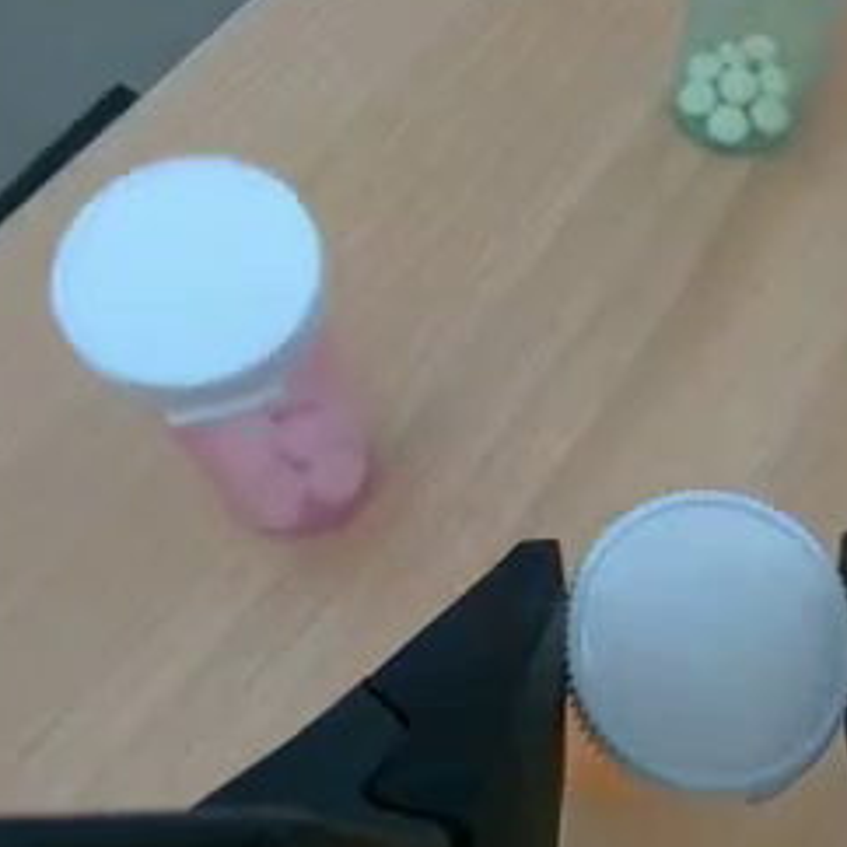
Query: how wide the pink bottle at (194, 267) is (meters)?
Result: 0.022 meters.
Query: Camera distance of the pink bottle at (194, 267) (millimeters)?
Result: 111 millimeters.
